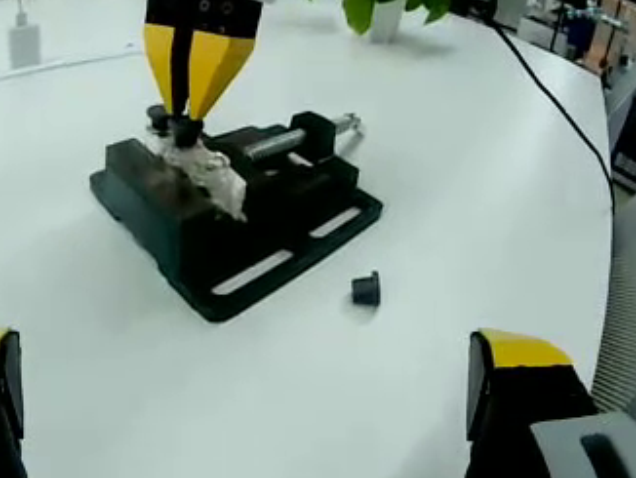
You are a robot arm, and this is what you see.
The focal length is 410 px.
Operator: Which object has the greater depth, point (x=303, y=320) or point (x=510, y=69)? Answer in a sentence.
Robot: Between point (x=303, y=320) and point (x=510, y=69), the object deeper in the scene is point (x=510, y=69).
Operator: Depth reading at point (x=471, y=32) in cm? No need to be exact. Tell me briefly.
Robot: The depth of point (x=471, y=32) is 129 cm.
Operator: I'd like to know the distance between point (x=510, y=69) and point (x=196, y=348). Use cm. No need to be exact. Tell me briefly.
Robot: distance from point (x=510, y=69) to point (x=196, y=348) is roughly 99 cm
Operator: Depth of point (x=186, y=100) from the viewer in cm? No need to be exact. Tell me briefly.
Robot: The picture puts point (x=186, y=100) at a depth of 19 cm.
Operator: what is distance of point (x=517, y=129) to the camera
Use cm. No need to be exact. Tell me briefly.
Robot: Point (x=517, y=129) has a depth from the camera of 51 cm.
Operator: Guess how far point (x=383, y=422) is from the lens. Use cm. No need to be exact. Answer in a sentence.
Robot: Relative to the camera, point (x=383, y=422) sits at a depth of 17 cm.
